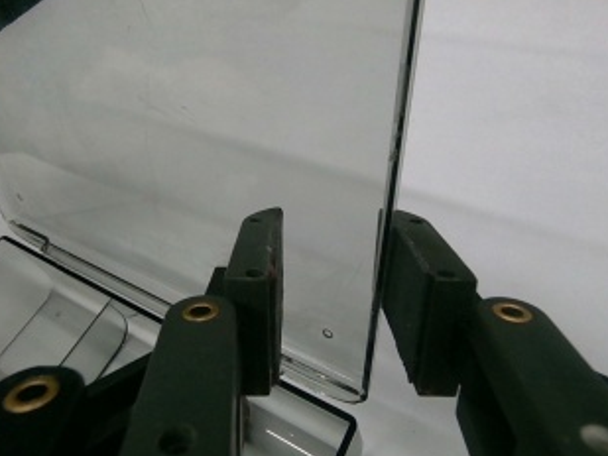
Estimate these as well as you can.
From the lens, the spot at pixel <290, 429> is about 16.5 cm away.
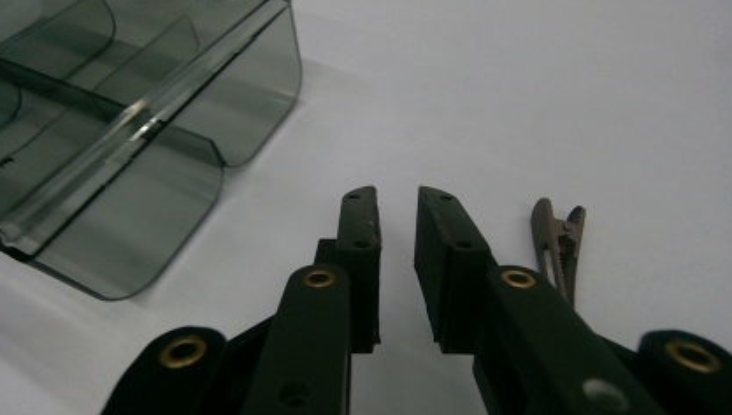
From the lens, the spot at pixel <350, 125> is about 16.9 cm away.
